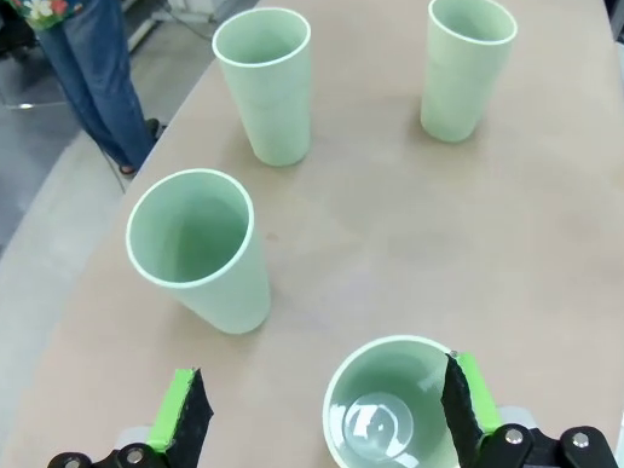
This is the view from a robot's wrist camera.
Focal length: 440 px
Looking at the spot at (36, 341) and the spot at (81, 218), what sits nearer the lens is the spot at (36, 341).
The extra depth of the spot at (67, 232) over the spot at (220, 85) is 1.00 m.
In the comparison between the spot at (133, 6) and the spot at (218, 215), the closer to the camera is the spot at (218, 215).
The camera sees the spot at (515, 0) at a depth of 0.63 m.
